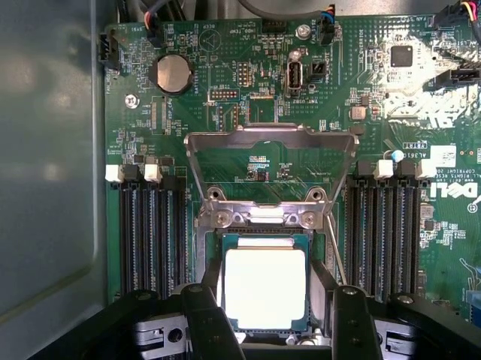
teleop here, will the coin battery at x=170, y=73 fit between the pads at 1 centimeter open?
no
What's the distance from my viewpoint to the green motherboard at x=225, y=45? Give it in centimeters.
16.0
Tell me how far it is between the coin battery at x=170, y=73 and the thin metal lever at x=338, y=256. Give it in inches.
5.2
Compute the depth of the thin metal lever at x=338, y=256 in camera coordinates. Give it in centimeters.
15.3
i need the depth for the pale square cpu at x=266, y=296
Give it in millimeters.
143
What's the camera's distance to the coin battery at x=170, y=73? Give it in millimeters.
158
